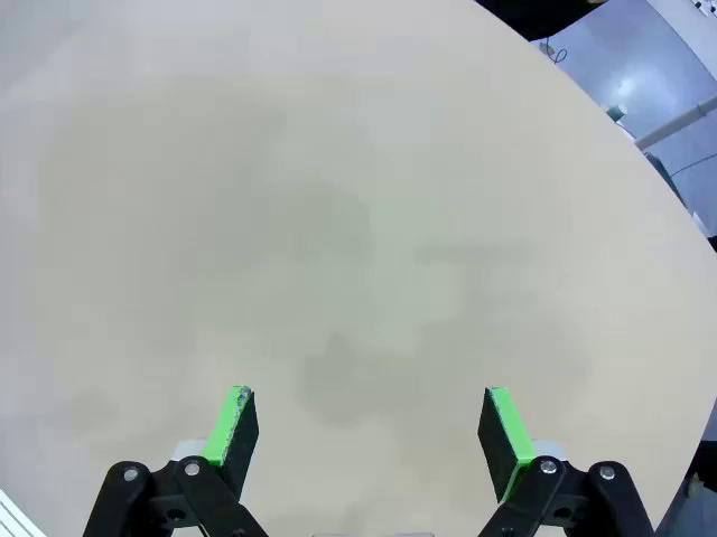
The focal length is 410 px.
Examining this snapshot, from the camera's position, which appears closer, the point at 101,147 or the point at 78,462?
the point at 78,462

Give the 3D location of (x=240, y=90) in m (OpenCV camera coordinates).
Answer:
(-0.086, -0.134, 0.263)

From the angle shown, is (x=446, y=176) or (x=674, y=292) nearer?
(x=446, y=176)

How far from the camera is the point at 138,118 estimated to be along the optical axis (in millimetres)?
248

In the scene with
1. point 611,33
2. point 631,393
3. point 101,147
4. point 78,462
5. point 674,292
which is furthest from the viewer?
point 611,33

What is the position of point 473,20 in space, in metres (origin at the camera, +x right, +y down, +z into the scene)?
(0.104, -0.234, 0.310)

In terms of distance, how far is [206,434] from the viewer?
0.751 feet

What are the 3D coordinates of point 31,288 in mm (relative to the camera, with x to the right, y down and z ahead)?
(-231, 8, 219)

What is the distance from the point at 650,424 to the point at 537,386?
14.7cm

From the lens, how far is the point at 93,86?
9.62 inches

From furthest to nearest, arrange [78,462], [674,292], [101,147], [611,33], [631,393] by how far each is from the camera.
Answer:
[611,33] → [674,292] → [631,393] → [101,147] → [78,462]

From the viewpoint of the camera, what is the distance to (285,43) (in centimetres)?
27.5

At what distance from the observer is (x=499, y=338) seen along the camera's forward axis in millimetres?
270

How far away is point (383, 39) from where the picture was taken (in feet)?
0.95

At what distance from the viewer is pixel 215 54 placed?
264 mm

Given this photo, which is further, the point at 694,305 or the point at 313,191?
the point at 694,305

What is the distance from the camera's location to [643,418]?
0.28m

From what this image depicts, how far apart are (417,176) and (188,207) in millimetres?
157

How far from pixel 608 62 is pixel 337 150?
202.0 cm

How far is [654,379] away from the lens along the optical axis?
11.49 inches

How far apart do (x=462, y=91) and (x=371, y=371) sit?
0.23m

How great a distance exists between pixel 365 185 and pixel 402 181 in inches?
1.03

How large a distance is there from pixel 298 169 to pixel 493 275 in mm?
153
